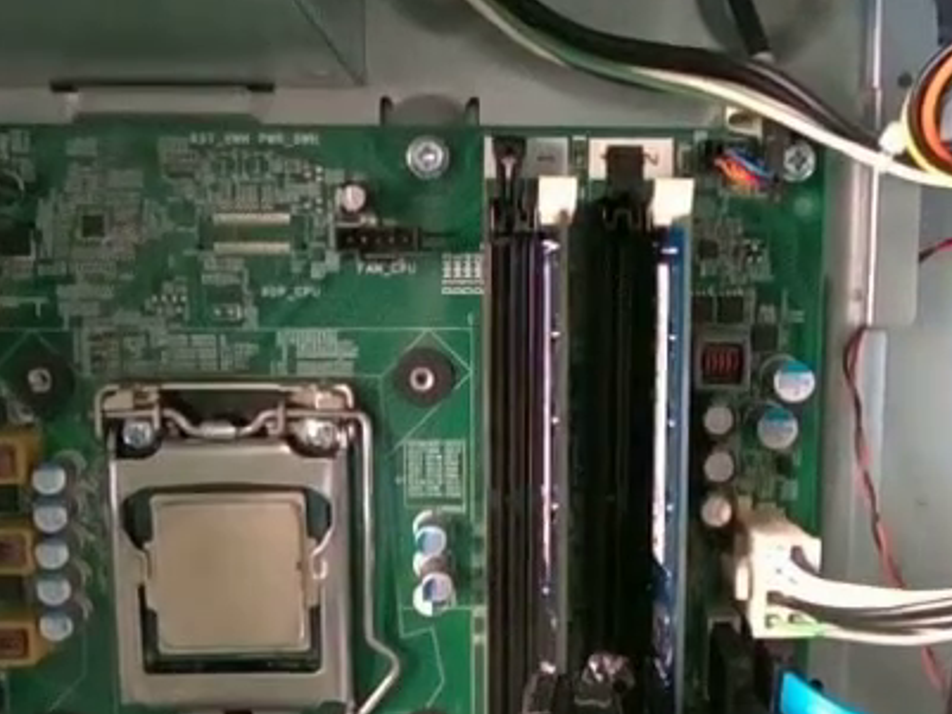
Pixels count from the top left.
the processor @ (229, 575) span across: 33 millimeters
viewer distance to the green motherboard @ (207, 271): 185 millimeters
